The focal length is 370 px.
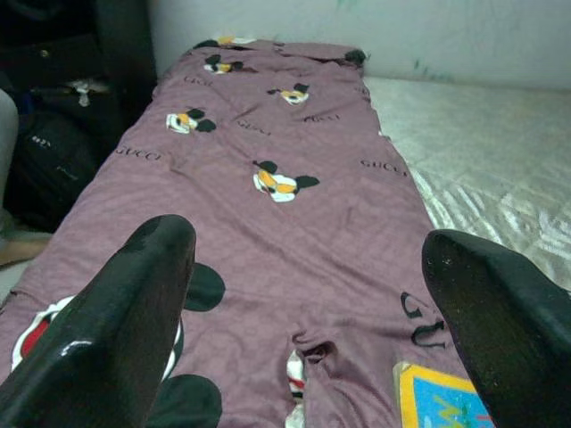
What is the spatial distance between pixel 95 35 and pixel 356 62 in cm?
78.9

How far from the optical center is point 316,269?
51.4 cm

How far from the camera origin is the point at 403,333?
0.431 meters

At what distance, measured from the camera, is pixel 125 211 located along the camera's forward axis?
1.959ft

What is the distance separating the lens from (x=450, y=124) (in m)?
1.039

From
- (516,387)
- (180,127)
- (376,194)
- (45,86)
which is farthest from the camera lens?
(45,86)

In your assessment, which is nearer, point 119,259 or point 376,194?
point 119,259

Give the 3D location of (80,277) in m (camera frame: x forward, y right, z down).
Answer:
(0.482, -0.274, 0.087)

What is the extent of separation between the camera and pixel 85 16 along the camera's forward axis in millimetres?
914

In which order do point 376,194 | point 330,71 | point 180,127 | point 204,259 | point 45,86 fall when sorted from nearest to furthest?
point 204,259 → point 376,194 → point 180,127 → point 45,86 → point 330,71

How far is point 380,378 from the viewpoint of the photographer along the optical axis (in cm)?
34.5

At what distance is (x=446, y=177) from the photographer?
79.5cm

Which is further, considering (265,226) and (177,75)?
(177,75)

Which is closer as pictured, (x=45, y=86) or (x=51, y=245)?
(x=51, y=245)

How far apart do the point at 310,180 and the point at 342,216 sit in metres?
0.121

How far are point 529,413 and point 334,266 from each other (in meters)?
0.462

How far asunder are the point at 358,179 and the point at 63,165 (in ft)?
2.746

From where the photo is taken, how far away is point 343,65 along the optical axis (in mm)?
1213

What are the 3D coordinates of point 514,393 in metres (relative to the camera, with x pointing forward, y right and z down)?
(0.065, 0.042, 0.033)

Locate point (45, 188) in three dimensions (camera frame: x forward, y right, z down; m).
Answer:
(1.008, -0.671, -0.068)

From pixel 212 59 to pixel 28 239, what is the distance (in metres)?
0.770

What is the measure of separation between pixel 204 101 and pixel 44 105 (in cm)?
49.4

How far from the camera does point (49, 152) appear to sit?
1.011 meters
